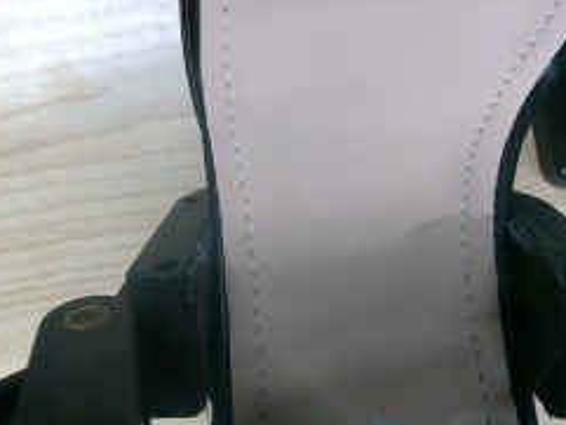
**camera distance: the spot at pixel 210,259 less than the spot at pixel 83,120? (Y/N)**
Y

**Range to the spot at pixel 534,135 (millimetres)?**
219

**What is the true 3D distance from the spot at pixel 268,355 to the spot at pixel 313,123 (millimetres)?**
41

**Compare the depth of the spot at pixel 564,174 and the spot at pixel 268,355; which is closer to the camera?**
spot at pixel 268,355

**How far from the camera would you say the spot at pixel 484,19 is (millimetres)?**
84

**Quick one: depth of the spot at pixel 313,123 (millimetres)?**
90

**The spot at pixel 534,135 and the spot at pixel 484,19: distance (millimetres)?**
155

